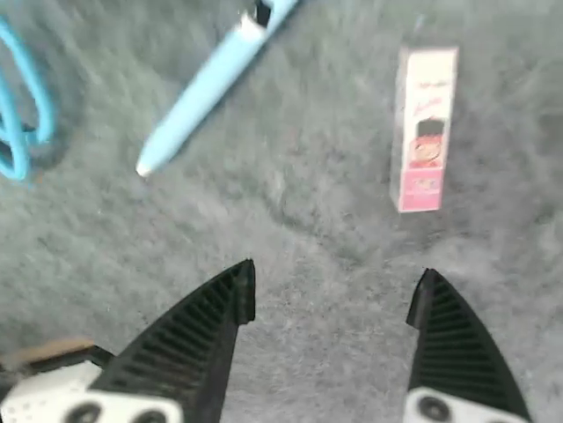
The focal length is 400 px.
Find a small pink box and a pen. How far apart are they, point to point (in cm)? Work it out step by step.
Small pink box: at (425, 128), depth ≈ 14.2 cm
Pen: at (212, 85), depth ≈ 14.4 cm
Gap across the image ≈ 7.8 cm
Depth gap = 14.4 - 14.2 = 0.2 cm
Straight-line distance = √(gap across the image² + depth gap²) = √(7.8² + 0.2²) = 7.8 cm
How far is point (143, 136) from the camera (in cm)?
15.9
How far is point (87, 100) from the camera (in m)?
0.15
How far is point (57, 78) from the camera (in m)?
0.15
